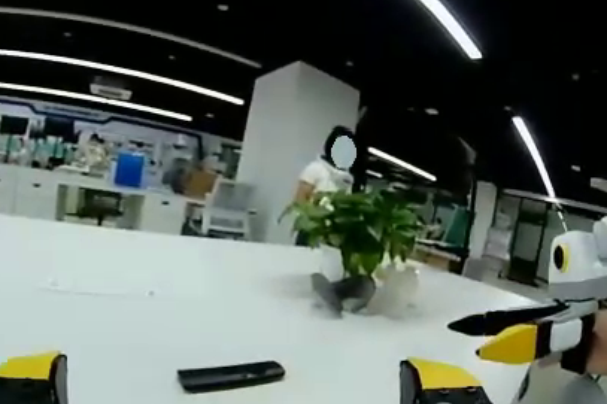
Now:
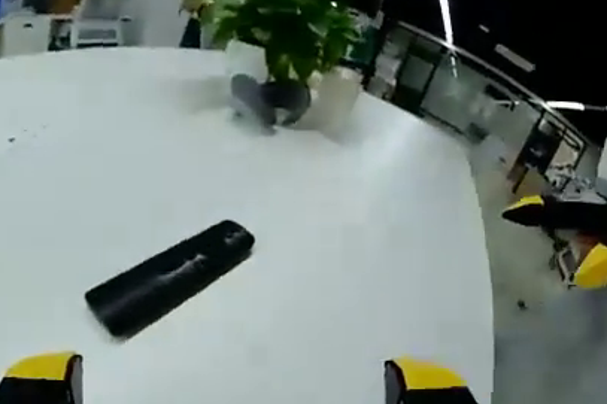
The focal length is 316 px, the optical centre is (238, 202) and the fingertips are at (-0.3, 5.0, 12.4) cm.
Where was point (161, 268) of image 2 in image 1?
[223, 372]
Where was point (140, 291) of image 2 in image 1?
[208, 377]
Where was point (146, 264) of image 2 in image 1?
[217, 368]
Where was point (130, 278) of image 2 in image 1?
[205, 371]
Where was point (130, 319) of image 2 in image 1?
[197, 387]
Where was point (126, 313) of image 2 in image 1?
[196, 385]
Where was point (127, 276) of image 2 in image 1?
[204, 370]
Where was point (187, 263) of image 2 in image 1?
[239, 374]
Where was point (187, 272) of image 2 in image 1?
[237, 378]
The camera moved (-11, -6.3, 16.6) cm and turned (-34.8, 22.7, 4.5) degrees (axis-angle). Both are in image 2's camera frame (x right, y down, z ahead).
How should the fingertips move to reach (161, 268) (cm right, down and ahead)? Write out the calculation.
Match in image 1: (223, 372)
Lens distortion: too large to triangulate
Depth by eye ≈ 22.1 cm
Right of the camera ≈ -5.6 cm
Down from the camera ≈ 4.8 cm
Offset = (right, down, depth) - fingertips = (-5.6, 4.8, 22.1) - (-0.3, 5.0, 12.4) = (-5.3, -0.2, 9.7) cm
Between the fingers? no
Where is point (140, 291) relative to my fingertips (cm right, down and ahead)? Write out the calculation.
Match in image 1: (208, 377)
Lens distortion: too large to triangulate
Depth by eye ≈ 20.0 cm
Right of the camera ≈ -6.6 cm
Down from the camera ≈ 6.0 cm
Offset = (right, down, depth) - fingertips = (-6.6, 6.0, 20.0) - (-0.3, 5.0, 12.4) = (-6.3, 1.0, 7.6) cm
Between the fingers? no
